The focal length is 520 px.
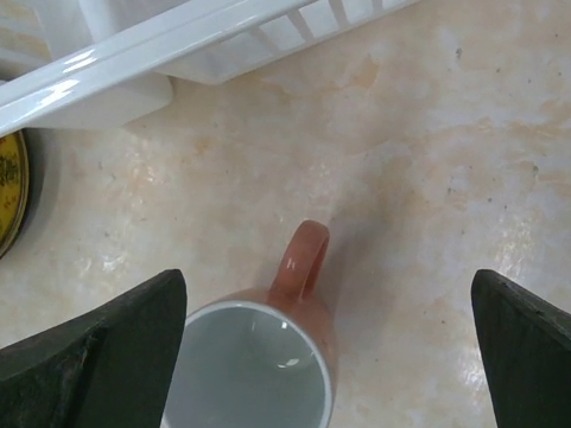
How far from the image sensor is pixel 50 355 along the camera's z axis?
0.087 meters

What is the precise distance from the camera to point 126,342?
10.9cm

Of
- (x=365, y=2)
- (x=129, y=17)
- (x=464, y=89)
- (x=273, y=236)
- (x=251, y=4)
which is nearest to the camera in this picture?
(x=251, y=4)

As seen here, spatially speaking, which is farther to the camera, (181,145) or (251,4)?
(181,145)

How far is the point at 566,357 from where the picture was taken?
8.3cm

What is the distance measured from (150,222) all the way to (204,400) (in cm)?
13.8

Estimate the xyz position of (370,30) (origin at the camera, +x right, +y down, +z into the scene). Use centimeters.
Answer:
(5.3, -11.3, 31.0)

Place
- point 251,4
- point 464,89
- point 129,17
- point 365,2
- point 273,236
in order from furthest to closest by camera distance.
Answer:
point 273,236
point 464,89
point 365,2
point 129,17
point 251,4

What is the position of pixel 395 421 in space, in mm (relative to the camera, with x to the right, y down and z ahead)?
(70, 131, 319)

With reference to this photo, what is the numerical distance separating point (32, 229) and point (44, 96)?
0.199m

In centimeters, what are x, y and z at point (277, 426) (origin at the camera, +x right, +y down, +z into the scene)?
(-0.3, 10.3, 25.0)

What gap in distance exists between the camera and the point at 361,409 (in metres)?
0.324

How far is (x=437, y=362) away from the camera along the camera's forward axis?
0.312 m

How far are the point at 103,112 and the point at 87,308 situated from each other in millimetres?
141

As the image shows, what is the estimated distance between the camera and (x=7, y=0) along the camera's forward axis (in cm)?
36.0

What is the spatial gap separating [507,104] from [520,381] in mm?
230

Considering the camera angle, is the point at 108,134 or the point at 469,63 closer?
the point at 469,63

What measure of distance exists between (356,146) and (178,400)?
174 millimetres

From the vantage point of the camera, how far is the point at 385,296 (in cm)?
31.7

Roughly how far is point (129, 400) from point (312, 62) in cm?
25.1

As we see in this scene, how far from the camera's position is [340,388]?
12.85 inches

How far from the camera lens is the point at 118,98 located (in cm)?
28.7
